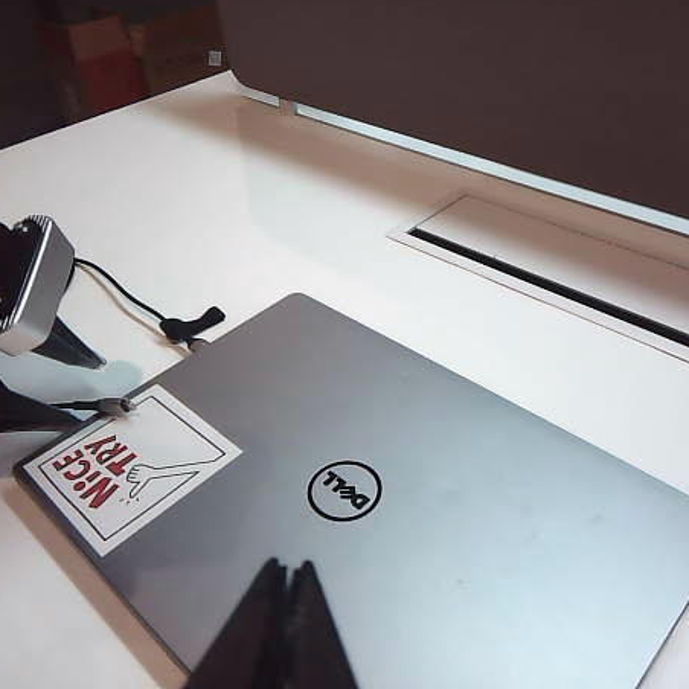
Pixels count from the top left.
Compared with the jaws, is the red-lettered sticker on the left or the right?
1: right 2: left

2: left

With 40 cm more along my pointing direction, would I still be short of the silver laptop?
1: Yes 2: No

2: No

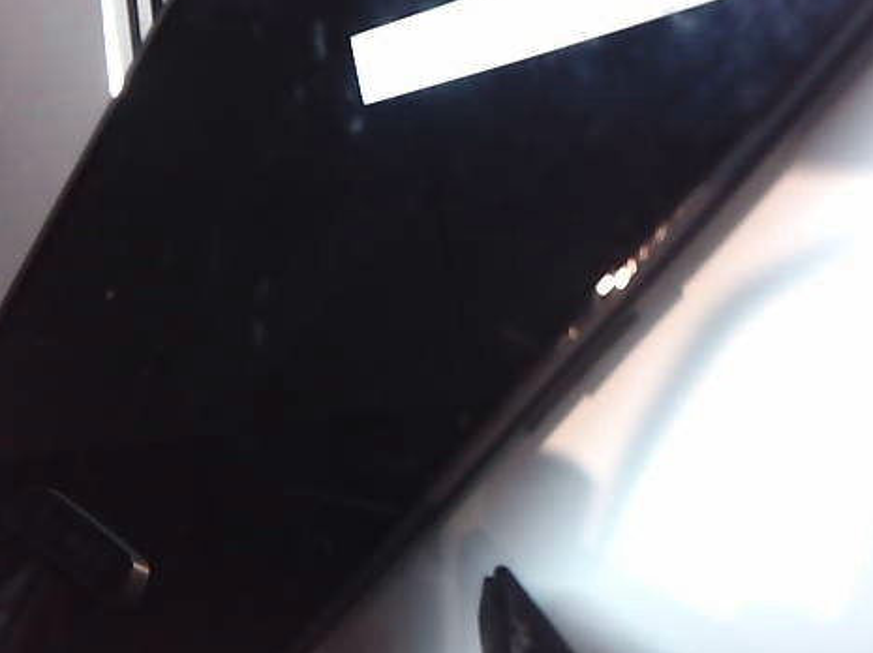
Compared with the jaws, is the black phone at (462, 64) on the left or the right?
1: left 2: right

2: right

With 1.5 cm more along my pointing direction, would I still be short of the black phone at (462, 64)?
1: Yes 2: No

1: Yes

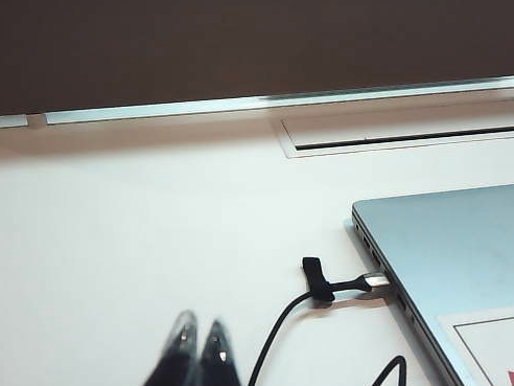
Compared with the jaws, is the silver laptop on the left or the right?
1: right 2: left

1: right

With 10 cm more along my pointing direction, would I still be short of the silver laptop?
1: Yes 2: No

1: Yes

